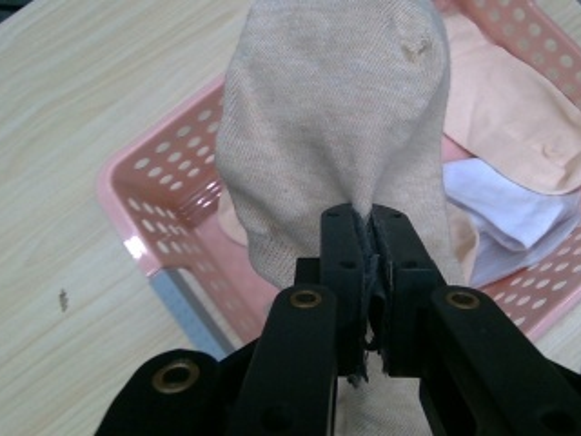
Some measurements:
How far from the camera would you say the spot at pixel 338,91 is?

About 4.5 inches.

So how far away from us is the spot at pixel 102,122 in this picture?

About 12.5 inches.

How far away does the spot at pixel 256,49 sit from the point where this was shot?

About 4.9 inches.

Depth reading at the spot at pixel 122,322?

About 11.5 inches.

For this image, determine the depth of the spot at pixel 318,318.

About 2.6 inches.

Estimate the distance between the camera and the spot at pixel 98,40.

About 13.0 inches.

